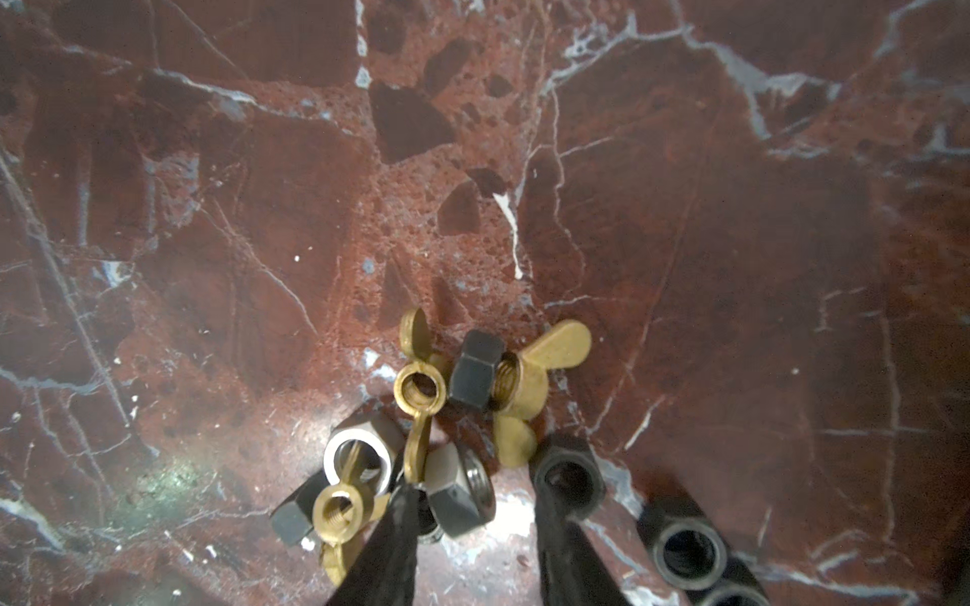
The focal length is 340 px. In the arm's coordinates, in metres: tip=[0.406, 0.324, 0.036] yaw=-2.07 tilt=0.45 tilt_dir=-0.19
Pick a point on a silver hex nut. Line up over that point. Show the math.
Silver hex nut: at (359, 451)
Where the gripper would land: (478, 494)
Offset right in the picture ≈ -0.040 m
Offset up in the picture ≈ 0.005 m
Picture right, in the arm's axes = (cos(yaw), sin(yaw)) = (cos(-2.07), sin(-2.07)) = (-0.479, -0.878)
Picture up, in the arm's axes = (-sin(yaw), cos(yaw)) = (0.878, -0.479)
Move = offset right · picture right + offset up · picture up = -0.040 · (-0.479, -0.878) + 0.005 · (0.878, -0.479) = (0.024, 0.033) m
Target = tip + move = (0.406, 0.324) + (0.024, 0.033) = (0.430, 0.357) m
Length of the move = √(0.024² + 0.033²) = 0.041 m
Already lined up (within 0.02 m)? 0.041 ≥ 0.02, so no
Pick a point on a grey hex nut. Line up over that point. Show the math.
Grey hex nut: at (459, 498)
Where the gripper would land: (478, 494)
Offset right in the picture ≈ -0.005 m
Offset up in the picture ≈ -0.001 m
Picture right, in the arm's axes = (cos(yaw), sin(yaw)) = (cos(-2.07), sin(-2.07)) = (-0.479, -0.878)
Picture up, in the arm's axes = (-sin(yaw), cos(yaw)) = (0.878, -0.479)
Move = offset right · picture right + offset up · picture up = -0.005 · (-0.479, -0.878) + (-0.001) · (0.878, -0.479) = (0.002, 0.005) m
Target = tip + move = (0.406, 0.324) + (0.002, 0.005) = (0.408, 0.329) m
Length of the move = √(0.002² + 0.005²) = 0.005 m
Already lined up (within 0.02 m)? 0.005 < 0.02, so yes
